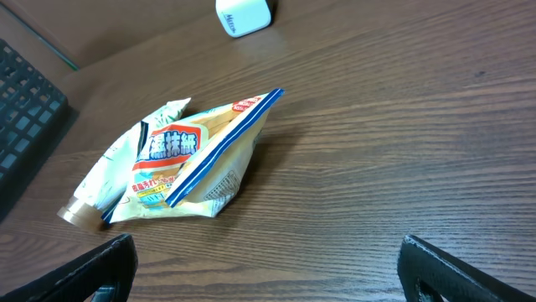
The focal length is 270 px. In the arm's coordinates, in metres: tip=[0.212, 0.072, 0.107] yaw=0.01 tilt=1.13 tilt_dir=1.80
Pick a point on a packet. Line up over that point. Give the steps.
Packet: pixel (188, 168)
Spot straight below the gripper: (341, 301)
Offset right in the image ~ -0.095 m
Offset up in the image ~ 0.093 m
Image right, in the arm's axes = (cos(yaw), sin(yaw)) = (cos(0.01), sin(0.01)) = (1.000, 0.010)
Image up, in the arm's axes = (-sin(yaw), cos(yaw)) = (-0.010, 1.000)
Move = offset right * image right + offset up * image up = -0.095 * (1.000, 0.010) + 0.093 * (-0.010, 1.000) = (-0.096, 0.092) m
New position = tip + move = (0.212, 0.072) + (-0.096, 0.092) = (0.116, 0.164) m
Distance to move = sqrt((-0.096)**2 + 0.092**2) = 0.133 m
Already lined up (within 0.02 m)? 0.133 >= 0.02, so no
